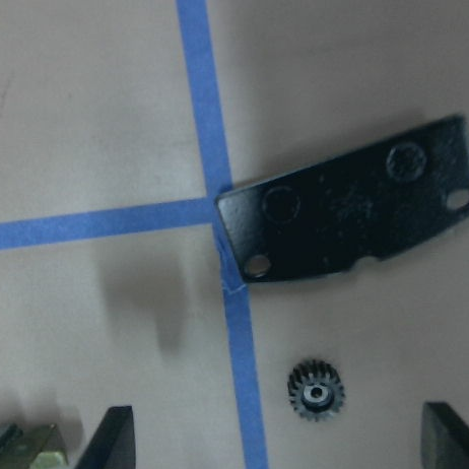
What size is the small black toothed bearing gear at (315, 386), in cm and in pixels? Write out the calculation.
True size ≈ 2.3 cm
Endpoints: (311, 359), (321, 419)
Size in pixels = √((321 - 311)² + (419 - 359)²) = 61 px
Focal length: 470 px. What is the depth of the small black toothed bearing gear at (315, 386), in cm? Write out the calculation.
Depth = focal length × true size / size in pixels = 470 × 2.3 / 61 = 17.7 cm
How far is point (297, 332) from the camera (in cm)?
18.8
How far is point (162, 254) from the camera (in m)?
0.180
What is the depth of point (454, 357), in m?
0.190
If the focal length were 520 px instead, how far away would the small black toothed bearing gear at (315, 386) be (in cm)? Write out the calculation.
Depth = focal length × true size / size in pixels = 520 × 2.3 / 61 = 19.6 cm
